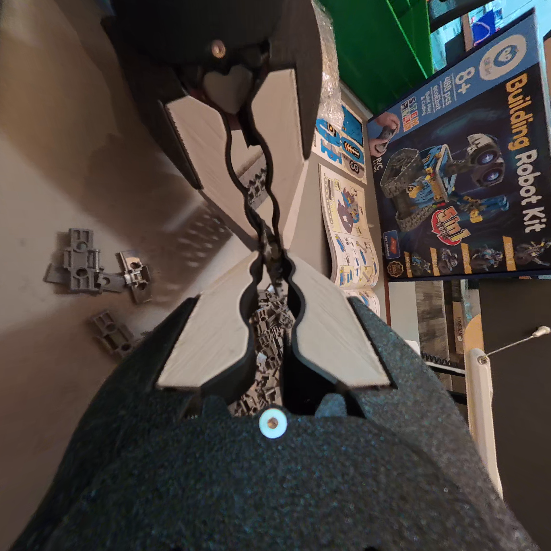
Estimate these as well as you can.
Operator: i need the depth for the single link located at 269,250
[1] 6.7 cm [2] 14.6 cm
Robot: 2
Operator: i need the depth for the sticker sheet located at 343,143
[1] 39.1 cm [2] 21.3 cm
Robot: 1
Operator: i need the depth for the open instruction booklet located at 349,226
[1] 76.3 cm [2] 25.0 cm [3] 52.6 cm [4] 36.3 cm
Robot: 4
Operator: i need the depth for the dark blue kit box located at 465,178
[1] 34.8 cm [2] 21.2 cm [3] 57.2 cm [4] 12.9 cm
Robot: 1
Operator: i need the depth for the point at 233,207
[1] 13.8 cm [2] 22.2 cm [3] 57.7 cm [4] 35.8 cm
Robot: 1
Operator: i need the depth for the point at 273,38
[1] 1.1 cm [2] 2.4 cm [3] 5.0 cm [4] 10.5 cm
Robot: 4
